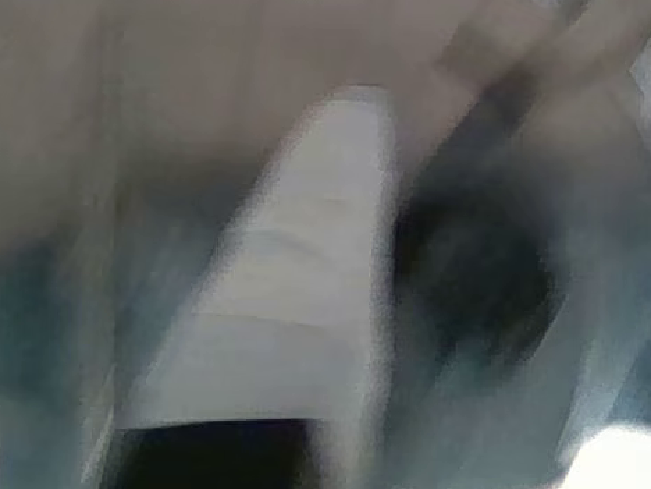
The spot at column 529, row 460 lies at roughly twenty-four centimetres from the camera.
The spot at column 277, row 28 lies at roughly twenty-four centimetres from the camera.
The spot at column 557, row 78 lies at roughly twenty-five centimetres from the camera.
